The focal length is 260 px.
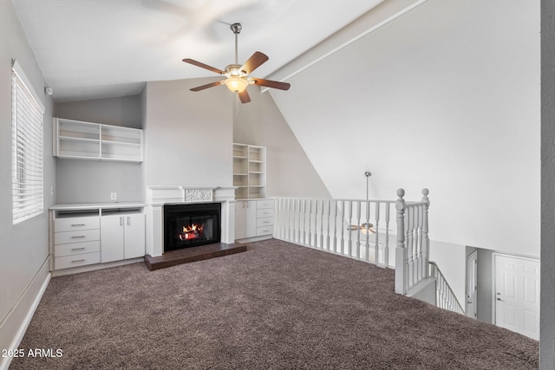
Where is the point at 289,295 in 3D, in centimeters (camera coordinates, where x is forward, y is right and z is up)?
(267, 12, -112)

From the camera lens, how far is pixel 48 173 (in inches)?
131

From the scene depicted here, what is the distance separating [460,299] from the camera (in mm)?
5691

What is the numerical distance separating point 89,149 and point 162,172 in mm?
1065

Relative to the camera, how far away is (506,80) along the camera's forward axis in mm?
3115

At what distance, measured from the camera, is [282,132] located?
6.60m

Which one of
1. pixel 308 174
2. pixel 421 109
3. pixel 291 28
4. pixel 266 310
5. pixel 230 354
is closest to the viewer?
pixel 230 354

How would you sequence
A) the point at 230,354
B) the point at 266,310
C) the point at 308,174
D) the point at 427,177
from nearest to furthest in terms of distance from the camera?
the point at 230,354, the point at 266,310, the point at 427,177, the point at 308,174

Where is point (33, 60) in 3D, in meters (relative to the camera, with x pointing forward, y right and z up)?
(2.55, -2.36, 1.21)

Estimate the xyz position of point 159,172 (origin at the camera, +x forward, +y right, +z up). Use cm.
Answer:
(412, -184, 20)

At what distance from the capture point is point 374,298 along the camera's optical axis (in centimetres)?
257

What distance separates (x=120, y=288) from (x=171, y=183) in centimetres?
178

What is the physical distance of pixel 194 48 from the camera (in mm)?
3234

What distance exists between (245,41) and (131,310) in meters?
3.26

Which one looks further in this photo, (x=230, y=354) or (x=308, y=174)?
(x=308, y=174)

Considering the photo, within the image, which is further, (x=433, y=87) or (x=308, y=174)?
(x=308, y=174)

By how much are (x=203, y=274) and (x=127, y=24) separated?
2.79 m

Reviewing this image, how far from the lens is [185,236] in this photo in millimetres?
4371

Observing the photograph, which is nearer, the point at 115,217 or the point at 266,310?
the point at 266,310

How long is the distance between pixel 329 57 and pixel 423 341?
4.15m

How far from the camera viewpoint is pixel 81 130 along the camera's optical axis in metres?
3.87

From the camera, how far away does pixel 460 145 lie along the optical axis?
4078mm

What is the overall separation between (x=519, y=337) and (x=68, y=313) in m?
3.61
